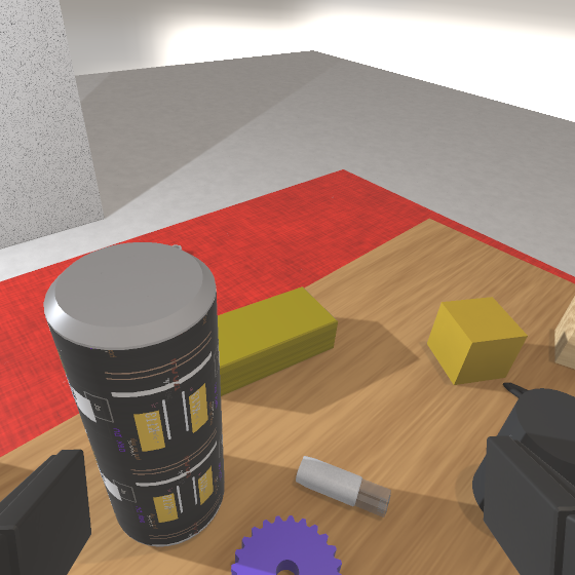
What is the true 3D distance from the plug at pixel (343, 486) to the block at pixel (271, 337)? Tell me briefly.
Somewhere around 9.7 cm.
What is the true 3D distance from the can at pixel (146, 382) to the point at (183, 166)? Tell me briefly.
Somewhere around 268.7 cm.
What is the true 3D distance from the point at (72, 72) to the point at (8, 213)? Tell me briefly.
Somewhere around 61.4 cm.
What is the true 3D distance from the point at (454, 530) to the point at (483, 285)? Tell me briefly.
Somewhere around 22.1 cm.
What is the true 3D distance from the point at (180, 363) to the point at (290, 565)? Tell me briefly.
Somewhere around 12.0 cm.
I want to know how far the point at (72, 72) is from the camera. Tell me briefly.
I'd estimate 173.4 cm.
